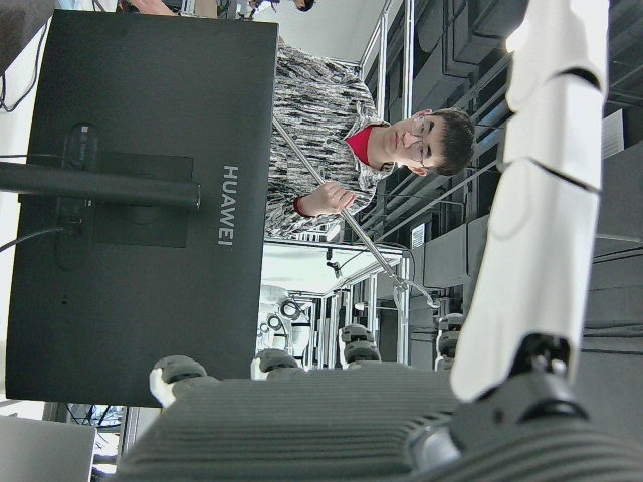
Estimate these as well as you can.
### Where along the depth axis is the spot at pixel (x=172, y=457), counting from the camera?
Looks like 89 millimeters.

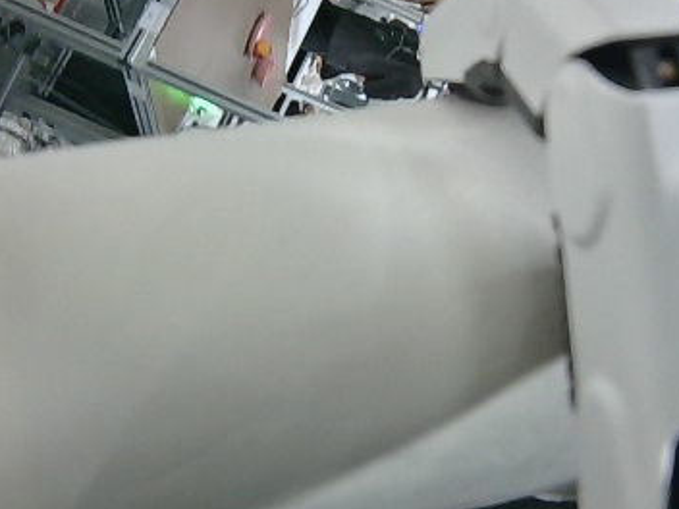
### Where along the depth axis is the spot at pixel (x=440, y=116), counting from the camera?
Looks like 110 millimeters.

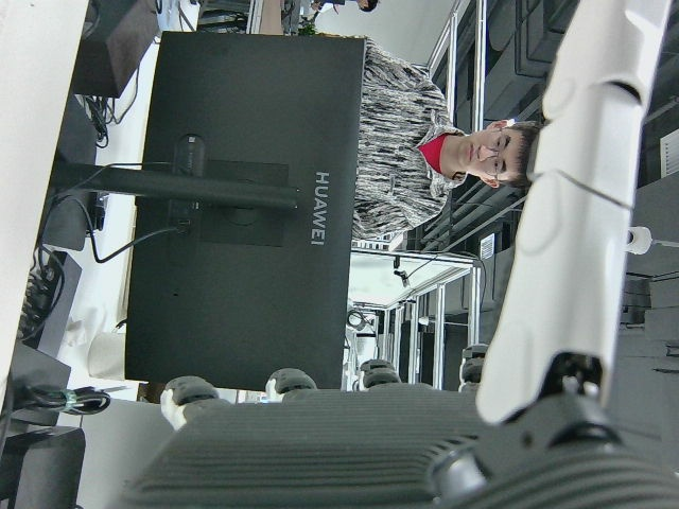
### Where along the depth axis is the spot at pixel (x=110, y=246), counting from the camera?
Looks like 878 millimeters.

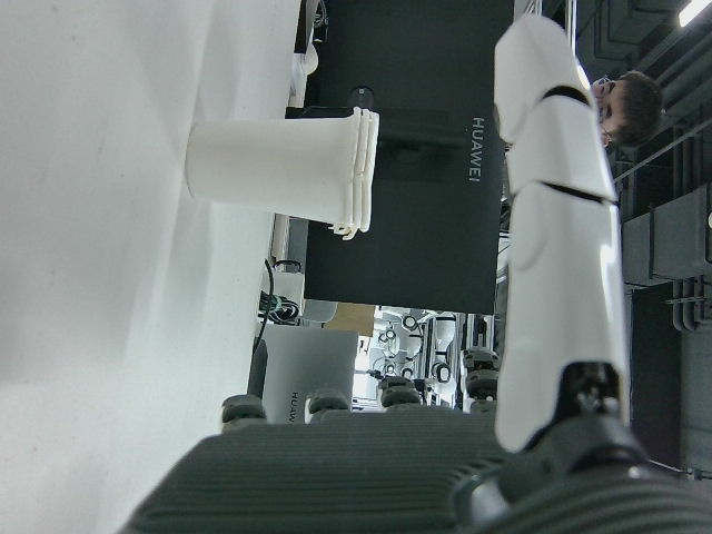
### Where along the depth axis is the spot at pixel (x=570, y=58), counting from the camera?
Looks like 110 millimeters.

